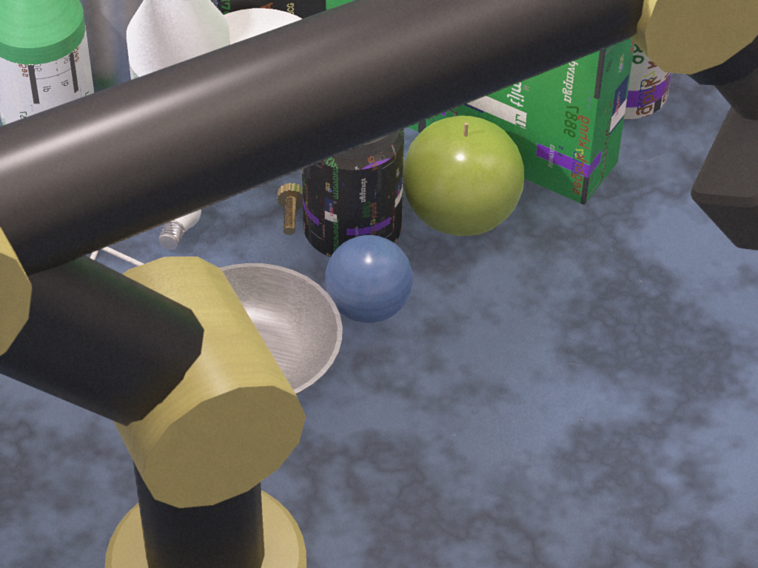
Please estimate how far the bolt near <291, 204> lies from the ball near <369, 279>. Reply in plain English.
Straight-line distance, the bolt near <291, 204> to the ball near <369, 279>: 0.11 m.
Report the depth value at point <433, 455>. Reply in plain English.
The estimated depth of point <433, 455> from the camera is 1.17 m.
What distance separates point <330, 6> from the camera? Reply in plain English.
The depth of point <330, 6> is 1.32 m.
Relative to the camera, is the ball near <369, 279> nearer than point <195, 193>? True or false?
false
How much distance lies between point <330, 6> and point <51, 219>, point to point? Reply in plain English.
The estimated distance from point <51, 219> to point <330, 6> is 0.54 m.
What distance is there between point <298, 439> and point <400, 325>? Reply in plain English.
Measured in 3D, the distance from point <298, 439> to point <400, 325> is 0.28 m.
